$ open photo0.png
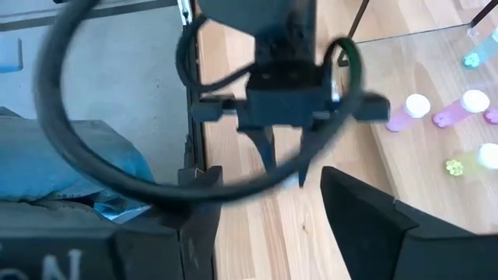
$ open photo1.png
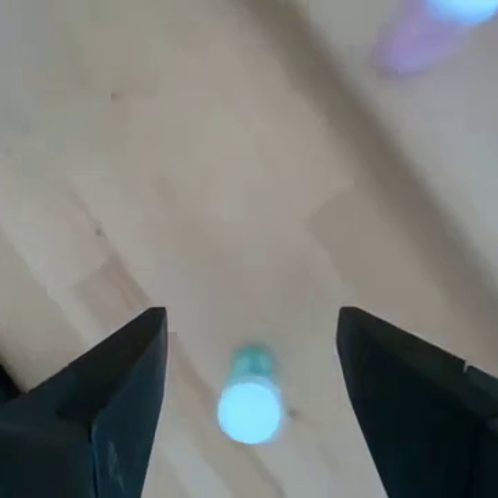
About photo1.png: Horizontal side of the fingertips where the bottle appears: right
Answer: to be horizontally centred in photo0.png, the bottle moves left.
